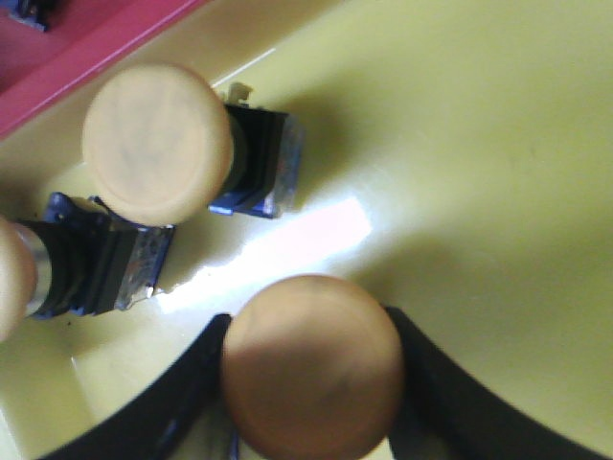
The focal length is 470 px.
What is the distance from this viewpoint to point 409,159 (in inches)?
6.54

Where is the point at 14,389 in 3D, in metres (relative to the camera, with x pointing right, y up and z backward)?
(-0.116, -0.068, -0.191)

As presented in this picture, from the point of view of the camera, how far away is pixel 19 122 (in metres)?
0.174

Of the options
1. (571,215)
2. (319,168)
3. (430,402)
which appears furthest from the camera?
(319,168)

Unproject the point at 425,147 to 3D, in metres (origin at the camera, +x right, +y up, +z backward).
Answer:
(0.043, 0.025, -0.164)

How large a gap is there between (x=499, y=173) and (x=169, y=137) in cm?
10.8

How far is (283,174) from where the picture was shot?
6.50 inches

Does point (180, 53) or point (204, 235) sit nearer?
point (180, 53)

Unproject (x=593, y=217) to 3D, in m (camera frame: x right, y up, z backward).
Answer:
(0.092, 0.001, -0.150)

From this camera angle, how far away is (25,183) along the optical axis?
0.678ft

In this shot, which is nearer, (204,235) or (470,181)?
(470,181)

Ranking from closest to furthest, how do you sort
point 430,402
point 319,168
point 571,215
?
point 430,402 → point 571,215 → point 319,168

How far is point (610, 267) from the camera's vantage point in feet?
0.491

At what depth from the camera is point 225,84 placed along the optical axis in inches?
7.27

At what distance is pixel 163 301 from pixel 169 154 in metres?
0.106

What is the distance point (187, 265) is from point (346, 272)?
0.066m

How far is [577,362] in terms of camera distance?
0.153m

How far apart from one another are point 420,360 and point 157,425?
46mm

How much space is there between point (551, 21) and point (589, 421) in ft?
0.422

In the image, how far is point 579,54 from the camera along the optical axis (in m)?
0.150

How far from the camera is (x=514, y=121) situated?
15.6 cm

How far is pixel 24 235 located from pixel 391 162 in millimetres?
117

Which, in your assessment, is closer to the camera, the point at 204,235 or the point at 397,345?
the point at 397,345
